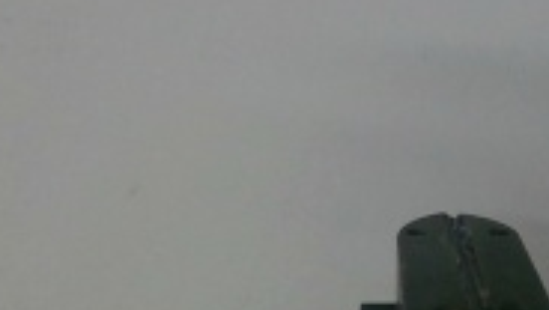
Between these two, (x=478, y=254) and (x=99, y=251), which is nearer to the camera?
(x=478, y=254)

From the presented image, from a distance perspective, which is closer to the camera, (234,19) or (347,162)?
(347,162)

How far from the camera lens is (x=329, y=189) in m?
0.15

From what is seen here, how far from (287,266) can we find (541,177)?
6.1cm

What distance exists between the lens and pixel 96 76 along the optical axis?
0.21 meters

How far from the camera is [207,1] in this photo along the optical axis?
0.20m

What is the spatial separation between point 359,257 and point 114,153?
81 mm

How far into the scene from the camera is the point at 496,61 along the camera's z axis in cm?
14.9

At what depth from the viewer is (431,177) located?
0.472 feet

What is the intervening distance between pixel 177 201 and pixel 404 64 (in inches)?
2.66

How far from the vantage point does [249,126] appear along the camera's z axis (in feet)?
0.57

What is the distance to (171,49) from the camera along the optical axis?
0.652 feet

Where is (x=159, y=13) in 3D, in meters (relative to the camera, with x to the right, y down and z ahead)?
(-0.032, -0.041, 0.208)

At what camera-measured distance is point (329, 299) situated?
0.467ft

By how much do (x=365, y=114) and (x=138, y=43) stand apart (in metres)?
0.08

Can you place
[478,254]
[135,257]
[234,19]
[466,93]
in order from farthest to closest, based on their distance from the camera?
[234,19] > [135,257] > [466,93] > [478,254]

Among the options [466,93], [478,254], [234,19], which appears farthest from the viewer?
[234,19]

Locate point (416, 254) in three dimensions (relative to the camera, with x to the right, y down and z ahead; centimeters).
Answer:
(2.1, 1.4, 9.2)

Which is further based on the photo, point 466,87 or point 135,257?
point 135,257

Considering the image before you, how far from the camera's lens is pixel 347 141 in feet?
0.52

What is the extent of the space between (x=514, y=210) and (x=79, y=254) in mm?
114

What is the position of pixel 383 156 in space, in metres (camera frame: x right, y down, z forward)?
(0.026, 0.000, 0.152)
